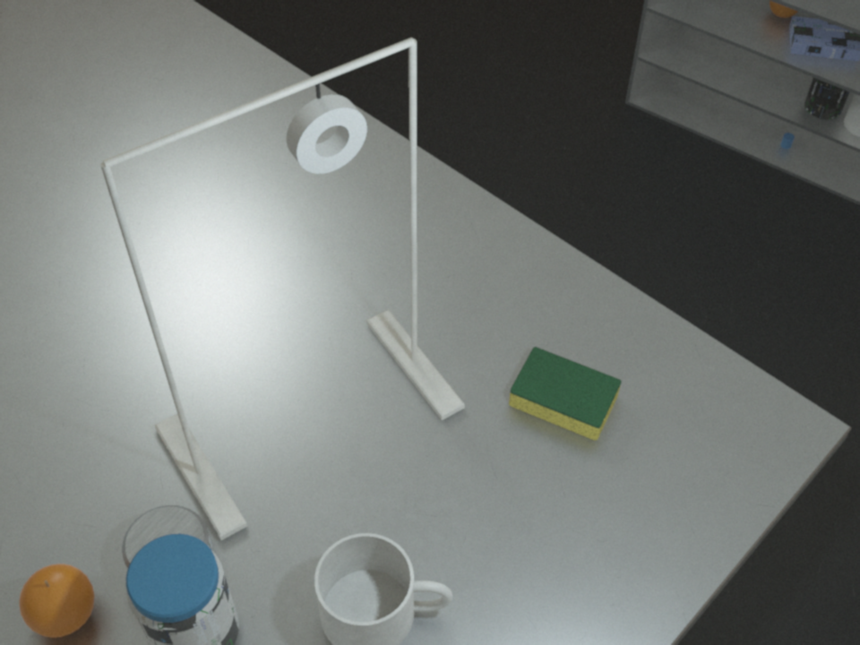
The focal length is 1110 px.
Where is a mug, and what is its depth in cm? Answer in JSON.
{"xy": [370, 591], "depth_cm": 109.4}
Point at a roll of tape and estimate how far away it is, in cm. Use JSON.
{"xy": [317, 123], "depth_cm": 88.7}
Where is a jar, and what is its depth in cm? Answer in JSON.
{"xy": [181, 593], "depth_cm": 95.7}
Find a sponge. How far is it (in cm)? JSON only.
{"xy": [564, 392], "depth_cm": 121.1}
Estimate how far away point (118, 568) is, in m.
1.112
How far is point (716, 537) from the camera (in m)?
1.139
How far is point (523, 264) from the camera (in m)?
1.366
